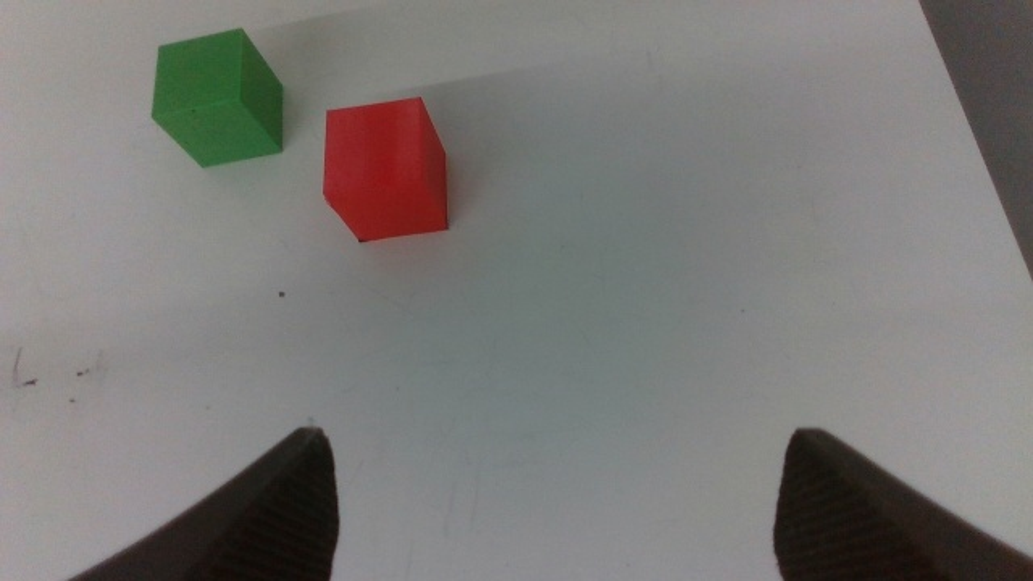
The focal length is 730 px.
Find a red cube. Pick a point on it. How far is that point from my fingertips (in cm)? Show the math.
Where the fingertips would meet: at (550, 491), depth: about 11.9 cm
Red cube: at (384, 194), depth: about 35.2 cm
Forward = object depth - fingertip depth = 35.2 - 11.9 = 23.3 cm
Right of the fingertips: about -6.6 cm
Down from the fingertips: about -8.0 cm
Total distance = sqrt(forward^2 + right^2 + down^2) = sqrt(23.3^2 + (-6.6)^2 + (-8.0)^2) = 25.5 cm
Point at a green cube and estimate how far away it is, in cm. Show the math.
Position in the image: (217, 110)
Edge pixels: (153, 111), (281, 86)
Size in the image = sqrt((281 - 153)^2 + (111 - 86)^2) = 130 px
True size: about 7.6 cm
Distance = focal length * true size / size in the image = 730 * 7.6 / 130 = 42.7 cm
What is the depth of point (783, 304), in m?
0.34
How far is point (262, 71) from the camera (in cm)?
42.3
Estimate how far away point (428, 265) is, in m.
0.39
